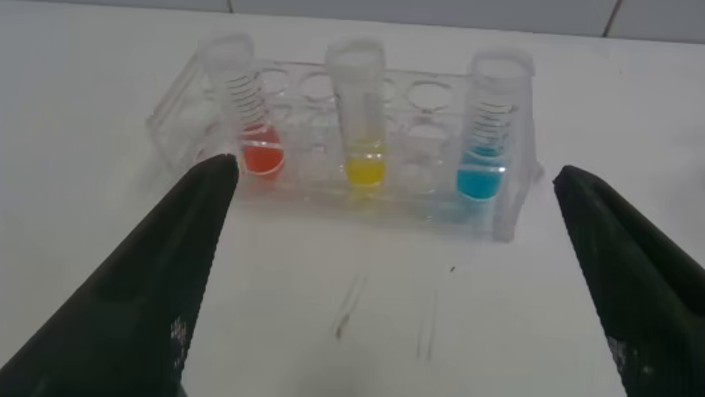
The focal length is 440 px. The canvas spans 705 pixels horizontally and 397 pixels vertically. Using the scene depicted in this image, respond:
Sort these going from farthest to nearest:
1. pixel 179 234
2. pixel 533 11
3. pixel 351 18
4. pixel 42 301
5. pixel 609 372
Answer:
1. pixel 351 18
2. pixel 533 11
3. pixel 42 301
4. pixel 609 372
5. pixel 179 234

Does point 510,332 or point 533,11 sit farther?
point 533,11

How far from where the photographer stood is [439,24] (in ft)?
1.482

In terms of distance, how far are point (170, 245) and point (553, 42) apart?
1.455 ft

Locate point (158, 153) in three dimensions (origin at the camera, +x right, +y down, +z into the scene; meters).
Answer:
(-0.164, -0.038, 0.368)

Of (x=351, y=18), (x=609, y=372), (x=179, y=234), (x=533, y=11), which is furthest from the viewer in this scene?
(x=351, y=18)

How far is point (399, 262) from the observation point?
0.287 meters

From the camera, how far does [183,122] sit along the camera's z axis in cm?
39.0

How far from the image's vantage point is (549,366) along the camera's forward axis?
240mm

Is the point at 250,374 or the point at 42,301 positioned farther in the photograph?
the point at 42,301

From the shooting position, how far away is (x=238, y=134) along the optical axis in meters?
0.270

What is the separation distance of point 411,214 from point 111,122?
0.949 feet

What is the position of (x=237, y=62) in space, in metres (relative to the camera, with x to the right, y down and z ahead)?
(-0.063, -0.074, 0.235)

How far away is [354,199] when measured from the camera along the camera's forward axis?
0.317m

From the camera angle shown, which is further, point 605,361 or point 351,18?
point 351,18

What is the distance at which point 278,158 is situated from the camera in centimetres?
29.4

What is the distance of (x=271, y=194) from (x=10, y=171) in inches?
9.20

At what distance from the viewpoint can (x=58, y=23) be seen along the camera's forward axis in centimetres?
51.3

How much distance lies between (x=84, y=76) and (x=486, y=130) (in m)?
0.416

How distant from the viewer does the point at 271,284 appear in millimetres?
284

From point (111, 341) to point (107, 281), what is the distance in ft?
0.047

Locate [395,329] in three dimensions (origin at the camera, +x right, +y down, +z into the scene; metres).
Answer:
(0.026, 0.078, 0.260)

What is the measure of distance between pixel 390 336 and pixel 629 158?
0.233 metres
